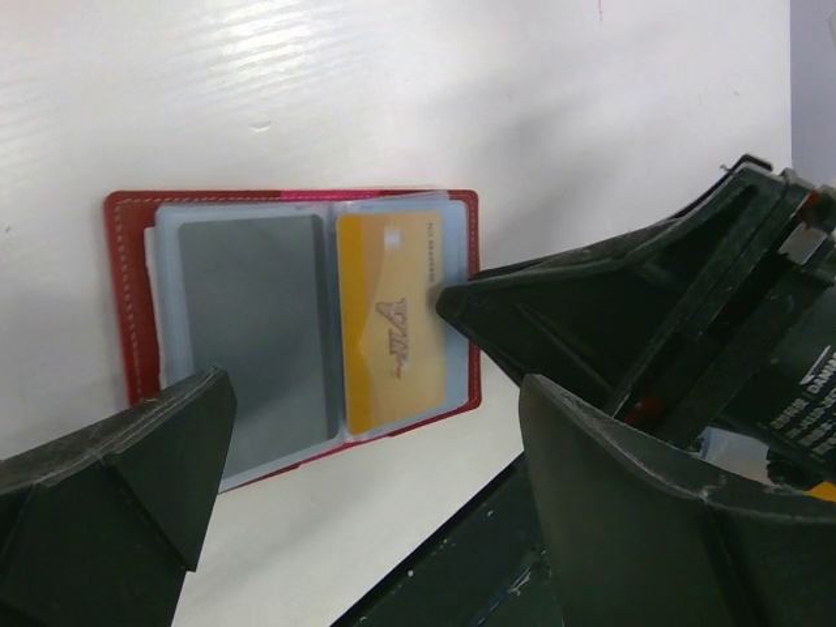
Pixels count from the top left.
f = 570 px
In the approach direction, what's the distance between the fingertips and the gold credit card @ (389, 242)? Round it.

8 centimetres.

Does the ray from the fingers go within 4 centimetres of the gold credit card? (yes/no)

Yes.

